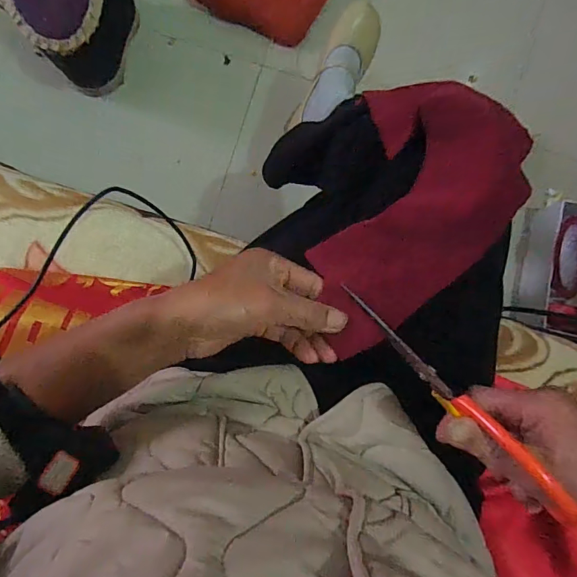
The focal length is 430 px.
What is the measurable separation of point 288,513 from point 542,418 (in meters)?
0.19

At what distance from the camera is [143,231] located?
543 mm

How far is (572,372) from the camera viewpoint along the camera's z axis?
59.1cm

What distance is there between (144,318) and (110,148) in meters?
0.82

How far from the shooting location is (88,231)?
1.707 ft

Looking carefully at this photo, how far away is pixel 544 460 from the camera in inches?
10.87

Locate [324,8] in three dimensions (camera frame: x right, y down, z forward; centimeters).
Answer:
(7.7, -65.6, 104.3)

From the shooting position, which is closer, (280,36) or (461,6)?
(280,36)

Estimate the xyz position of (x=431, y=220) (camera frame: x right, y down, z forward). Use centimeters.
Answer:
(10.4, -5.0, 33.7)

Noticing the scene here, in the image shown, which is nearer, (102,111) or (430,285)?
(430,285)

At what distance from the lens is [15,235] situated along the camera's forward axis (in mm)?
508

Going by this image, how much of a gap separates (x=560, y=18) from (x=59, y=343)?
170.5 centimetres

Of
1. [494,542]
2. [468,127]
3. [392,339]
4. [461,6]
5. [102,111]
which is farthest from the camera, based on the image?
[461,6]

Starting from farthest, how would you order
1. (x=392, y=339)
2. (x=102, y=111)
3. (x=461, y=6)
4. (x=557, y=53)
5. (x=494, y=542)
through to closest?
(x=557, y=53), (x=461, y=6), (x=102, y=111), (x=494, y=542), (x=392, y=339)

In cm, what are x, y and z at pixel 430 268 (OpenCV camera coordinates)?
(10.3, -1.4, 33.4)

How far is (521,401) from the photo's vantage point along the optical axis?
0.981ft

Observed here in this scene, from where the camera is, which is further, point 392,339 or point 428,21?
point 428,21

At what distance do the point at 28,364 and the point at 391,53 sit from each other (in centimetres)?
142.1

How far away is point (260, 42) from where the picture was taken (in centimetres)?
105.0

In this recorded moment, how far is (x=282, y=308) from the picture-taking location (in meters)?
0.30

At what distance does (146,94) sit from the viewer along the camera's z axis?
99.6 centimetres

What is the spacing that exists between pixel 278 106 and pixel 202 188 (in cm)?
26.9

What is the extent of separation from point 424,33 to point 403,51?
6.6cm
